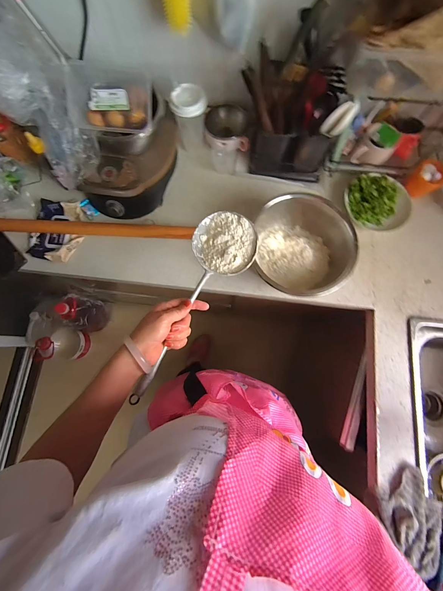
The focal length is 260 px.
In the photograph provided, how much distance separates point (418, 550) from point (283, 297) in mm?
578

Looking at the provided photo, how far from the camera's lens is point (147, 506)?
0.185m

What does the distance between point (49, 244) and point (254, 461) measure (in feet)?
2.370

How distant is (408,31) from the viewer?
39.6 cm

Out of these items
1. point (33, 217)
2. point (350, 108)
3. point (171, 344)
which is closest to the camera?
point (171, 344)

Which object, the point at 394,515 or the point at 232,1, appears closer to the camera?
the point at 232,1

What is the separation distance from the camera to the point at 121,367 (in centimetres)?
38.2

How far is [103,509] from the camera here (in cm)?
18.0

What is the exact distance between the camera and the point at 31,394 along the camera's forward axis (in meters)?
1.271

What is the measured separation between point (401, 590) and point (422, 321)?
0.605 m

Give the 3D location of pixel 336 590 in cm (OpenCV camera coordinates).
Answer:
(7.3, 18.8, 17.2)

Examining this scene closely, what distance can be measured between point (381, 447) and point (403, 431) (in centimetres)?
6.5

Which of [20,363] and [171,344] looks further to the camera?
[20,363]

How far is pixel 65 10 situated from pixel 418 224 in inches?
39.00

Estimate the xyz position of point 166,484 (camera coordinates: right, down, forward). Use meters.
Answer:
(-0.041, 0.140, 0.196)

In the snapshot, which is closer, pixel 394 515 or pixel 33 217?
pixel 394 515

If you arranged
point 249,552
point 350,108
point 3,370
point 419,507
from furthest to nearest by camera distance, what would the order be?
point 3,370
point 419,507
point 350,108
point 249,552

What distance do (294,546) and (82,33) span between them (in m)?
0.962

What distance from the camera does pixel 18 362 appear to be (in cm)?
128.4

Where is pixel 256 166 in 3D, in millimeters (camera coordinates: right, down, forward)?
(98, -372, 718)

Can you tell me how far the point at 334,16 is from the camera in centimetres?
44.2

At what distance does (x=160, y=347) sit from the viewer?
0.419 meters

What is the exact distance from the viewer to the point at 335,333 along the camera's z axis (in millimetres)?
1271
